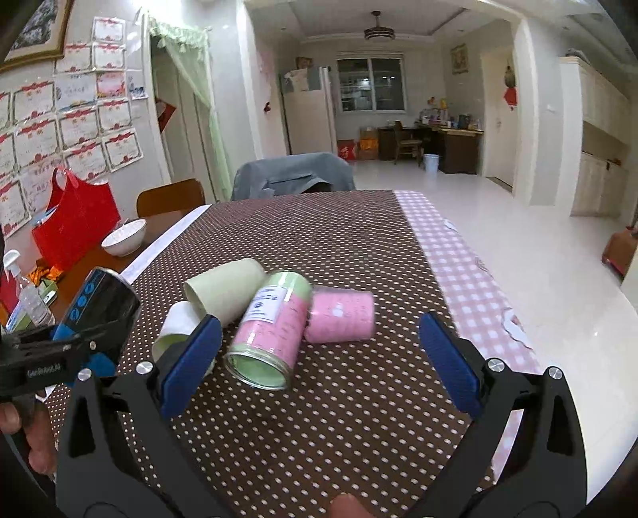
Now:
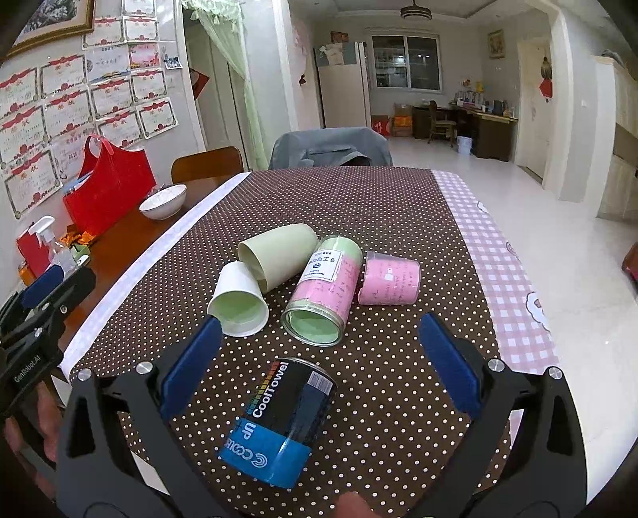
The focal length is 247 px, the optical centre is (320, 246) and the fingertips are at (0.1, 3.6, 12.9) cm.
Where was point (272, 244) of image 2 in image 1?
[217, 282]
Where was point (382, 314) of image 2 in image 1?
[337, 351]
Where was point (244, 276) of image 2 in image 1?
[188, 318]
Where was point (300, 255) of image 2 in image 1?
[246, 292]
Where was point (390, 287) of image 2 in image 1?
[341, 324]
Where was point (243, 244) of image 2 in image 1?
[187, 284]
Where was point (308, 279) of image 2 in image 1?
[248, 320]
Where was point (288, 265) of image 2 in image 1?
[233, 304]
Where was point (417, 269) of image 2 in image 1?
[370, 301]
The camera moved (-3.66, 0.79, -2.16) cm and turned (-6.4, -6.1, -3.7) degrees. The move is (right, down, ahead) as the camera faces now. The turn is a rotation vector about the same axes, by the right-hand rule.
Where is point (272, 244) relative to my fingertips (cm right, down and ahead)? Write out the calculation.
Same point in image 1: (217, 282)
Lens distortion: too large to triangulate
Estimated depth ≈ 32.3 cm
Right of the camera = (x - centre x) * depth / focal length = (272 - 320) * 32.3 / 247 = -6.3 cm
Down from the camera = (y - centre y) * depth / focal length = (244 - 246) * 32.3 / 247 = -0.3 cm
From the fingertips = (right, down, depth) - fingertips = (-6.3, -0.3, 32.3) - (0.1, 3.6, 12.9) = (-6.4, -3.9, 19.4) cm
Would the fingertips close on that exact spot? no
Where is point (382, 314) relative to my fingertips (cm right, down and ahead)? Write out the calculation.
Same point in image 1: (337, 351)
Lens distortion: too large to triangulate
Estimated depth ≈ 29.3 cm
Right of the camera ≈ 7.8 cm
Down from the camera ≈ 8.5 cm
From the fingertips = (right, down, depth) - fingertips = (7.8, 8.5, 29.3) - (0.1, 3.6, 12.9) = (7.7, 4.9, 16.4) cm
Would the fingertips close on that exact spot? no
